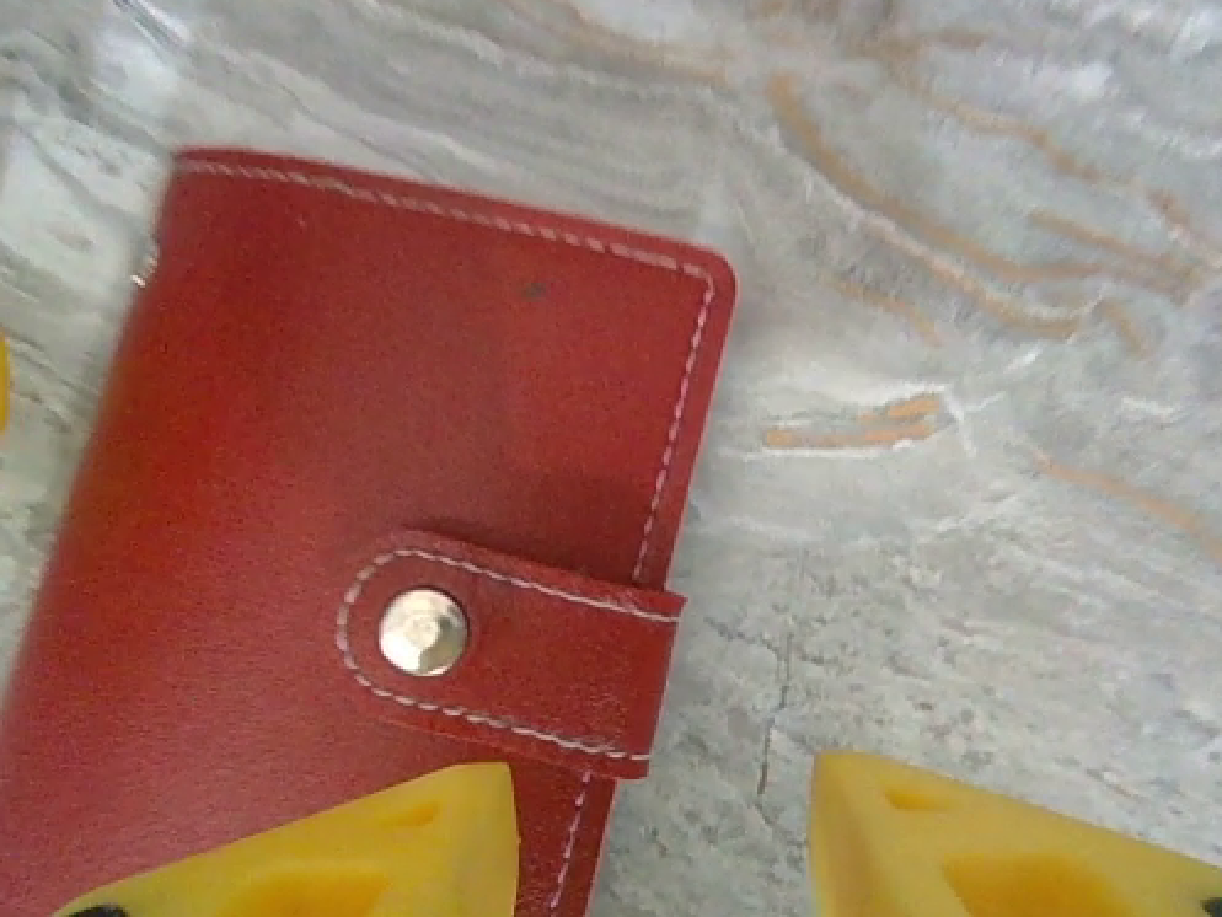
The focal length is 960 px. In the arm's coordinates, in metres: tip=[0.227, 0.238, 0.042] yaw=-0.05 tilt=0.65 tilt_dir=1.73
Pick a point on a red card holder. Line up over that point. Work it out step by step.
Red card holder: pixel (389, 389)
Where the gripper would land: (697, 762)
Offset right in the picture ≈ -0.034 m
Offset up in the picture ≈ 0.046 m
Picture right, in the arm's axes = (cos(yaw), sin(yaw)) = (cos(-0.05), sin(-0.05)) = (0.999, -0.050)
Picture up, in the arm's axes = (-sin(yaw), cos(yaw)) = (0.050, 0.999)
Move = offset right · picture right + offset up · picture up = -0.034 · (0.999, -0.050) + 0.046 · (0.050, 0.999) = (-0.032, 0.048) m
New position = tip + move = (0.227, 0.238) + (-0.032, 0.048) = (0.195, 0.286) m
Distance to move = √((-0.032)² + 0.048²) = 0.058 m
Lined up before the move (within 0.02 m)? 0.058 ≥ 0.02, so no
